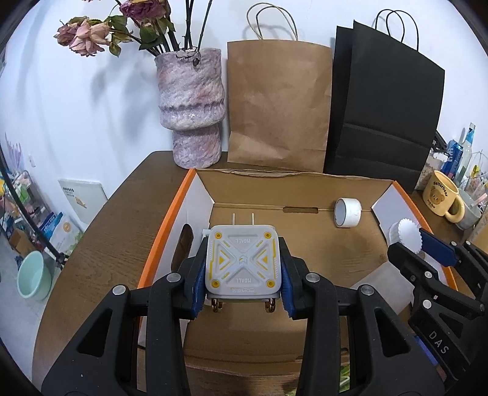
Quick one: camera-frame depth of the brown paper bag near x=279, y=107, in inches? 12.6
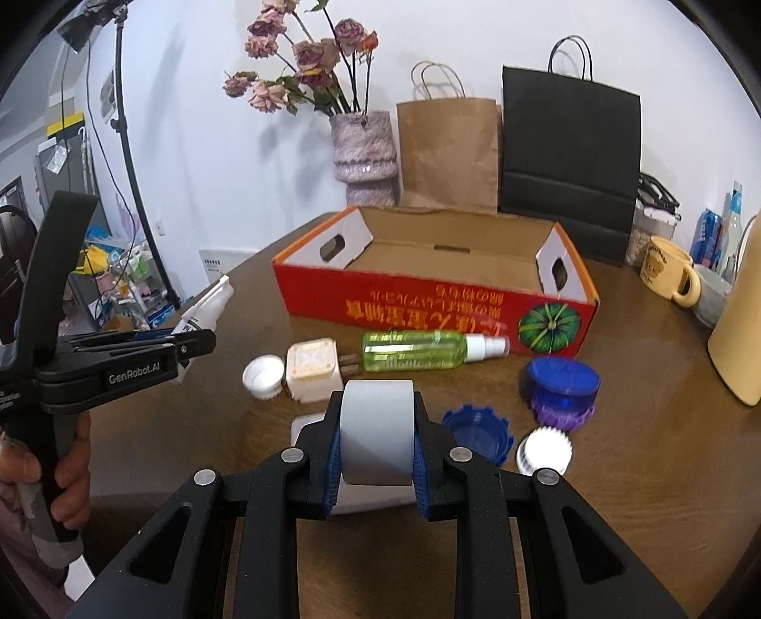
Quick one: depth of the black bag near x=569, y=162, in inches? 13.7
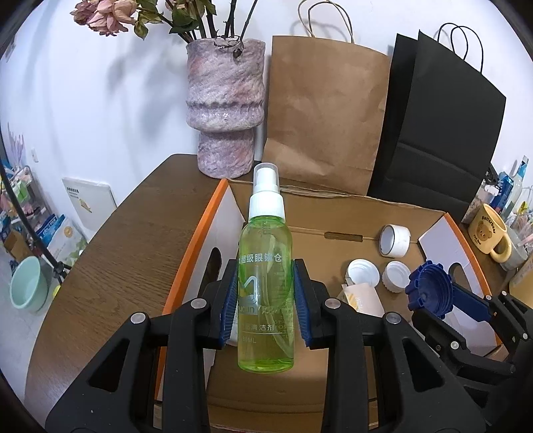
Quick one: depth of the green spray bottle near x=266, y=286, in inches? 3.8
